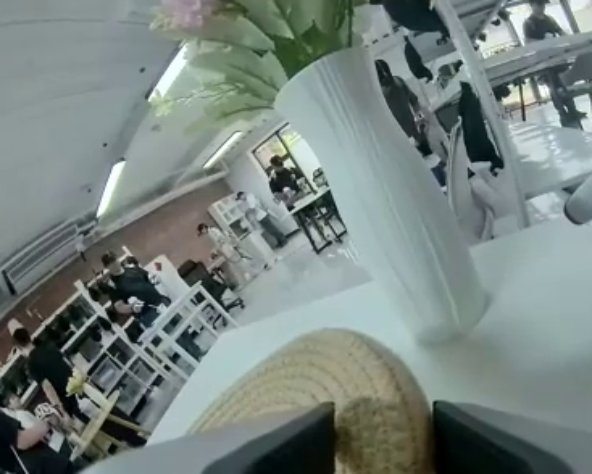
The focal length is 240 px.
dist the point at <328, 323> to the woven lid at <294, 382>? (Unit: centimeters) Approximately 24.8cm.
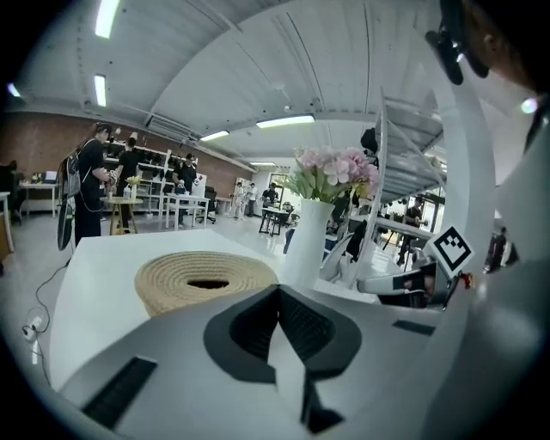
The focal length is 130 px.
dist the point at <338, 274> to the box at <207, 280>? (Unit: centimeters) Approximately 132.9cm.
